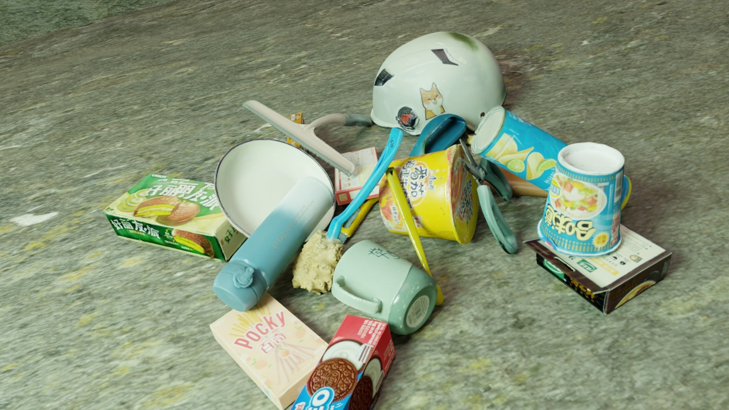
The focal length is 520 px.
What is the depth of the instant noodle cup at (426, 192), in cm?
73.8
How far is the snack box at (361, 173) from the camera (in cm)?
88.3
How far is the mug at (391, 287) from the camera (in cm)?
62.4
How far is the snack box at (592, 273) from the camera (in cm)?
63.8
